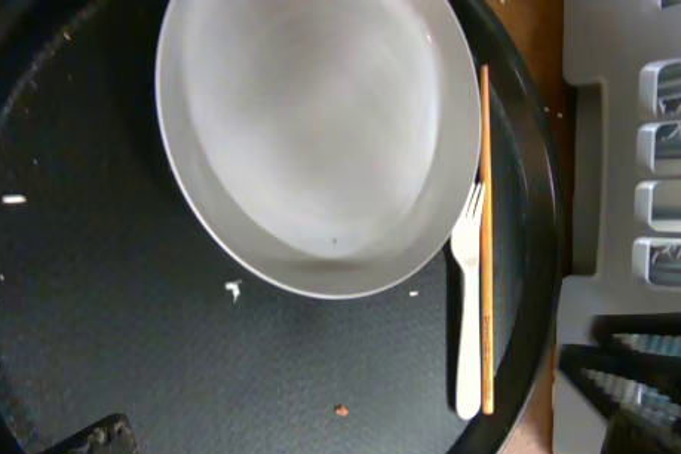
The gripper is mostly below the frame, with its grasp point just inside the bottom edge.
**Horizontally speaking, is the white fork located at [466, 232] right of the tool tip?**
yes

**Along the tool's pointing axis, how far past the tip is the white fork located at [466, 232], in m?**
0.226

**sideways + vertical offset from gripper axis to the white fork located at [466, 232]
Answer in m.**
0.062 to the right, then 0.047 down

